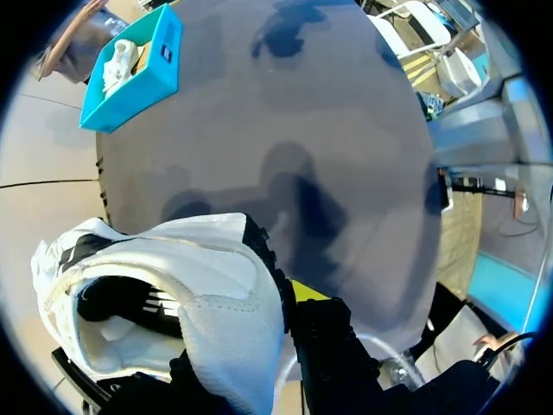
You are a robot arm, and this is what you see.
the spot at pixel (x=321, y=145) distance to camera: 36 centimetres.
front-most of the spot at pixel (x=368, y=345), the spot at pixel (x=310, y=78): The spot at pixel (x=310, y=78).
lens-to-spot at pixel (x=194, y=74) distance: 34 centimetres.
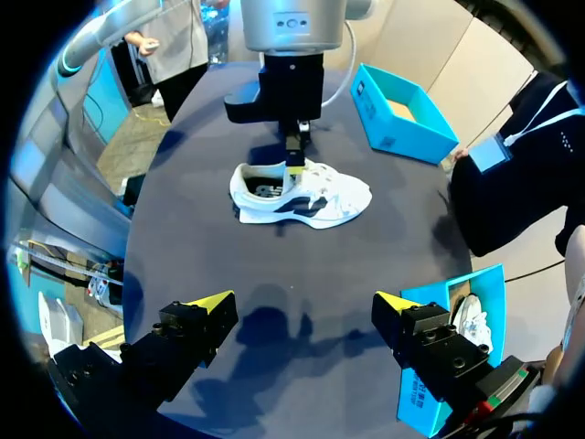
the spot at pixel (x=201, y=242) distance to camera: 35 centimetres.
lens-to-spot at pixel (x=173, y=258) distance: 33 centimetres.
